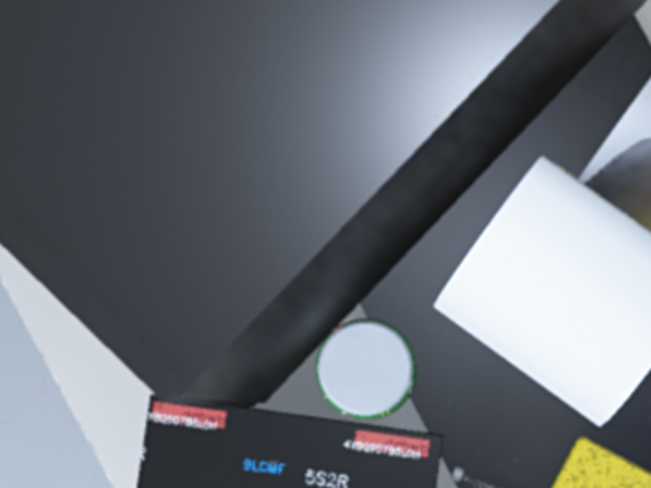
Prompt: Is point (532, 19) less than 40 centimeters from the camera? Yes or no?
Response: no

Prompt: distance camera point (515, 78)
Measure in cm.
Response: 99.3 centimeters

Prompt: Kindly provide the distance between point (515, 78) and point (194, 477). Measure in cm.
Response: 41.2 centimeters

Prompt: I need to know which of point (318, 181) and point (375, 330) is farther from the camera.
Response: point (375, 330)

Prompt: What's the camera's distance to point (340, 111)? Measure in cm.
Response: 87.3 centimeters

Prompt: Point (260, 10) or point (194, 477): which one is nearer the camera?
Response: point (260, 10)

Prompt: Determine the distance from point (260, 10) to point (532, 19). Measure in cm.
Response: 12.4 centimeters

